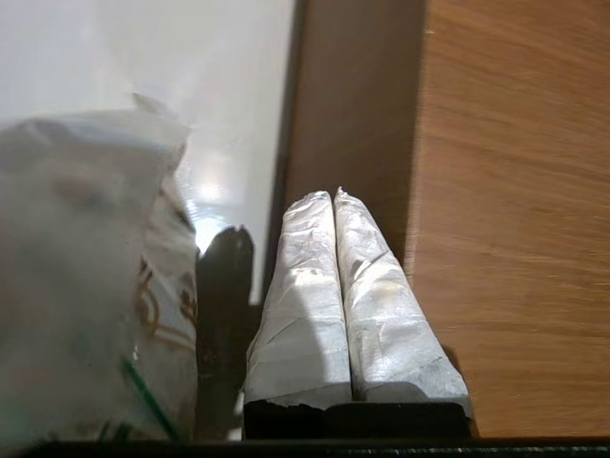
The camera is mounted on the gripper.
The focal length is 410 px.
Can you tell how far the point at column 248, row 253 is from the camera?
Options: 48.7 centimetres | 23.3 centimetres
23.3 centimetres
What is the distance between the camera and the point at column 588, row 313?
Options: 6.7 centimetres | 12.0 centimetres | 21.7 centimetres | 3.7 centimetres
12.0 centimetres
For this image, is the camera closer to the point at column 78, row 34 or not, when compared with the point at column 480, row 81?
Options: No | Yes
No
Distance of the point at column 489, row 147 from the lens?
Options: 1.8 centimetres | 6.1 centimetres | 3.3 centimetres | 11.3 centimetres
11.3 centimetres
Would you say the point at column 535, row 269 sits under 27 centimetres away from the camera?
Options: No | Yes
Yes
Report the depth value at the point at column 490, row 77.
Options: 3.4 centimetres | 11.9 centimetres | 6.4 centimetres
11.9 centimetres
